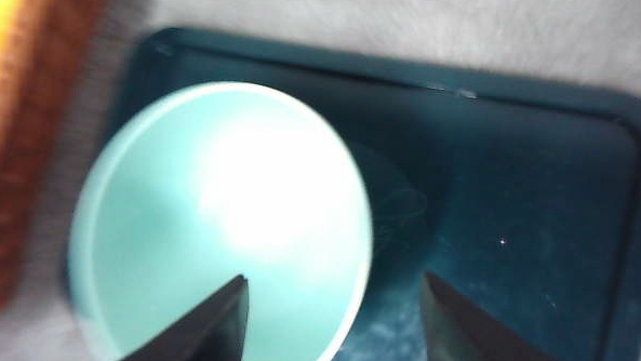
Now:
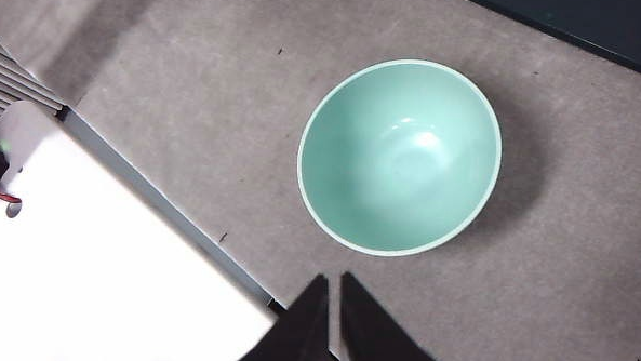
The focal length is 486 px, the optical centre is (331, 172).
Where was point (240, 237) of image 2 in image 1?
out of view
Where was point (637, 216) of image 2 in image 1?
out of view
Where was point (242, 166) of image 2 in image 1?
out of view
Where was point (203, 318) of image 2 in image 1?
out of view
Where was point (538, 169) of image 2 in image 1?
out of view
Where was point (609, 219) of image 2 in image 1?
out of view
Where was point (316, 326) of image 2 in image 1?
on the gripper
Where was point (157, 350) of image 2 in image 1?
out of view
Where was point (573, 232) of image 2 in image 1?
out of view
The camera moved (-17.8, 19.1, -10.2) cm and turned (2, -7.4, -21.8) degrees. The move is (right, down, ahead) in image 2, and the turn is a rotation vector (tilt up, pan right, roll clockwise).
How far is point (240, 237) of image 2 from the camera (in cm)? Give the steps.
In image 1: out of view, so can't triangulate
Depth by eye: about 36.2 cm
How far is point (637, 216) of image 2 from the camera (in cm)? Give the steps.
In image 1: out of view, so can't triangulate
Depth by eye: about 27.8 cm
